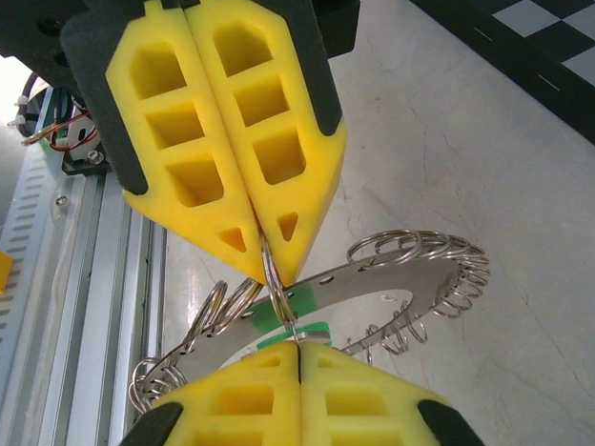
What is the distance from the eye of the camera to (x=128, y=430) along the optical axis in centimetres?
24.0

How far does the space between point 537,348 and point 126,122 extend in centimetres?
26.8

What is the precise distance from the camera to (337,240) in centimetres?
29.0

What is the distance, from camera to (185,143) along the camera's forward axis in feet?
0.264

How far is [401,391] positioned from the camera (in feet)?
0.221

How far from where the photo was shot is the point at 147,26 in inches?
3.06

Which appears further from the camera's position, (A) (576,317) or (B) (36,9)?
(A) (576,317)

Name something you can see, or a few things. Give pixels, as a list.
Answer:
- green key (318,329)
- keyring (403,278)

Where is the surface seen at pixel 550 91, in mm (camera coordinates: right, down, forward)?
(215, -112, 317)

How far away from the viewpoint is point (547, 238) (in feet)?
0.895

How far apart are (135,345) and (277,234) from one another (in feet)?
0.758

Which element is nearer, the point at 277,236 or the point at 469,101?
the point at 277,236

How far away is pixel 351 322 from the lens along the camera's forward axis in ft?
0.849

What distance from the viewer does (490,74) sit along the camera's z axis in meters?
0.356

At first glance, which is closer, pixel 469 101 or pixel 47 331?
pixel 47 331

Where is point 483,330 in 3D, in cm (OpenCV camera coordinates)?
(12.3, 7.1, 24.7)

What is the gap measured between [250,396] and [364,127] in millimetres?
304

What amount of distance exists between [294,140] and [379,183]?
0.237m
